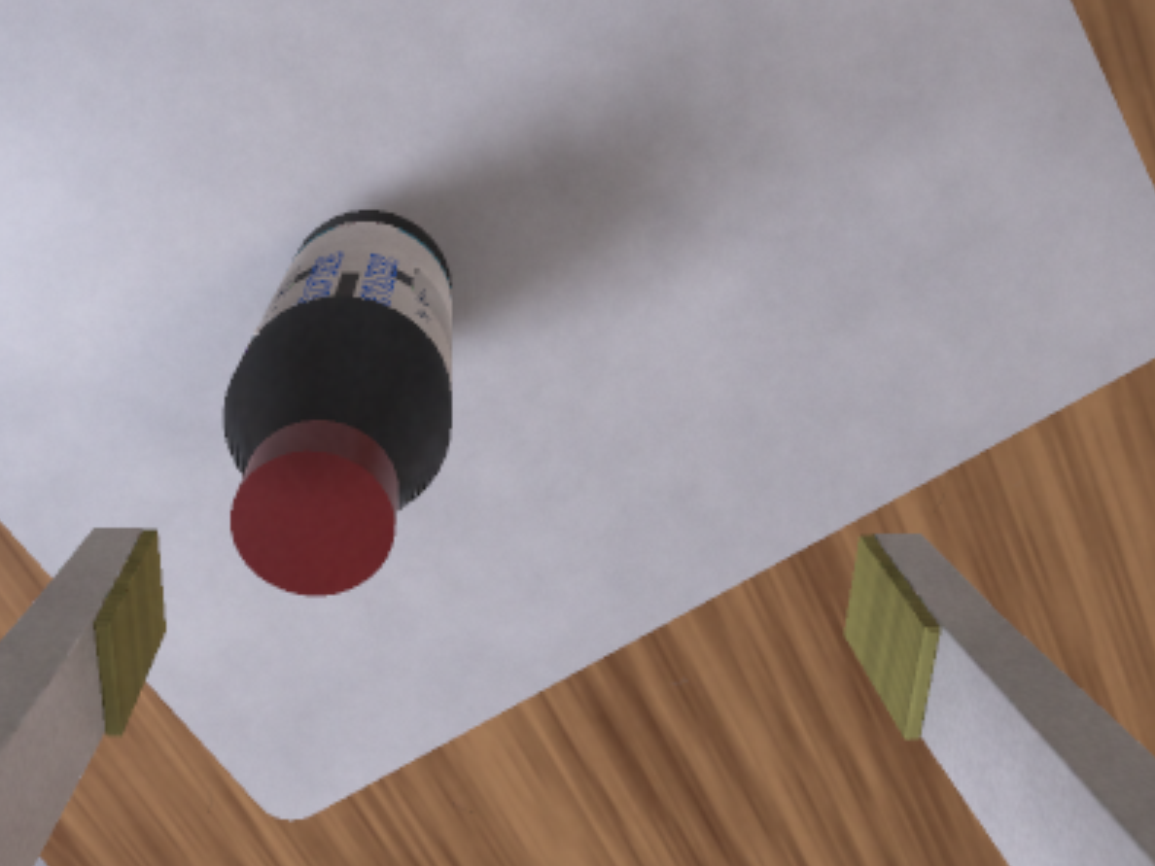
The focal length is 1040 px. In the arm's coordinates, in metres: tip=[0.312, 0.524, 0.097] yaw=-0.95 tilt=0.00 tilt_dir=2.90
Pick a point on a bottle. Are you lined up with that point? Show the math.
Bottle: pixel (342, 403)
Spot straight below the gripper: (479, 264)
Gap right in the picture ≈ -0.030 m
Gap up in the picture ≈ 0.006 m (measured parallel to the ground, though from here the point appears below the landing spot)
Picture right, in the arm's axes = (cos(yaw), sin(yaw)) = (cos(-0.95), sin(-0.95)) = (0.582, -0.813)
Picture up, in the arm's axes = (-sin(yaw), cos(yaw)) = (0.813, 0.582)
Move = gap right × picture right + gap up × picture up = -0.030 × (0.582, -0.813) + 0.006 × (0.813, 0.582) = (-0.013, 0.028) m
New position = tip + move = (0.312, 0.524) + (-0.013, 0.028) = (0.299, 0.552) m
Distance to move = √((-0.013)² + 0.028²) = 0.031 m
Lined up (within 0.02 m)? 0.031 ≥ 0.02, so no
